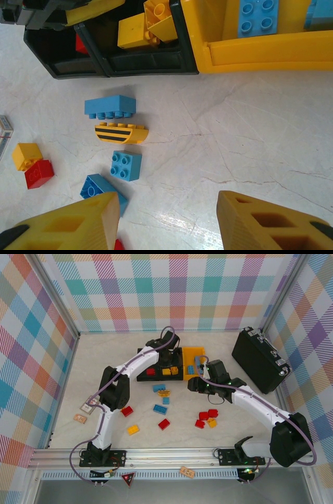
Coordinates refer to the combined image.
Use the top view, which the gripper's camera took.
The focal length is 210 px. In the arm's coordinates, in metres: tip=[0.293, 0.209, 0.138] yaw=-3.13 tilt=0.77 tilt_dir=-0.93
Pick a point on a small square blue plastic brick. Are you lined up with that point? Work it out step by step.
Small square blue plastic brick: at (126, 165)
Where the gripper would land, going straight down: (230, 176)
Offset right in the image ≈ -0.118 m
Offset up in the image ≈ 0.010 m
Image right, in the arm's axes = (cos(yaw), sin(yaw)) = (cos(-3.13), sin(-3.13)) = (-1.000, -0.012)
Image up, in the arm's axes = (-sin(yaw), cos(yaw)) = (0.012, -1.000)
Move = offset right × image right + offset up × image up = -0.118 × (-1.000, -0.012) + 0.010 × (0.012, -1.000) = (0.118, -0.009) m
Goal = tip + move = (0.293, 0.209) + (0.118, -0.009) = (0.411, 0.200) m
Length of the move = √(0.118² + (-0.009)²) = 0.118 m
Lined up (within 0.02 m)? 0.118 ≥ 0.02, so no
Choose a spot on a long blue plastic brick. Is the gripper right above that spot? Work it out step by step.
Long blue plastic brick: at (109, 107)
Where the gripper would land, going straight down: (230, 176)
Offset right in the image ≈ -0.132 m
Offset up in the image ≈ 0.081 m
Image right, in the arm's axes = (cos(yaw), sin(yaw)) = (cos(-3.13), sin(-3.13)) = (-1.000, -0.012)
Image up, in the arm's axes = (-sin(yaw), cos(yaw)) = (0.012, -1.000)
Move = offset right × image right + offset up × image up = -0.132 × (-1.000, -0.012) + 0.081 × (0.012, -1.000) = (0.133, -0.079) m
Goal = tip + move = (0.293, 0.209) + (0.133, -0.079) = (0.426, 0.130) m
Length of the move = √(0.133² + (-0.079)²) = 0.155 m
Lined up (within 0.02 m)? 0.155 ≥ 0.02, so no
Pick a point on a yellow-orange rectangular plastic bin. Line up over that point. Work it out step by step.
Yellow-orange rectangular plastic bin: at (249, 51)
Where the gripper would land, going straight down: (230, 176)
Offset right in the image ≈ 0.031 m
Offset up in the image ≈ 0.102 m
Image right, in the arm's axes = (cos(yaw), sin(yaw)) = (cos(-3.13), sin(-3.13)) = (-1.000, -0.012)
Image up, in the arm's axes = (-sin(yaw), cos(yaw)) = (0.012, -1.000)
Move = offset right × image right + offset up × image up = 0.031 × (-1.000, -0.012) + 0.102 × (0.012, -1.000) = (-0.030, -0.102) m
Goal = tip + move = (0.293, 0.209) + (-0.030, -0.102) = (0.263, 0.107) m
Length of the move = √((-0.030)² + (-0.102)²) = 0.106 m
Already lined up (within 0.02 m)? 0.106 ≥ 0.02, so no
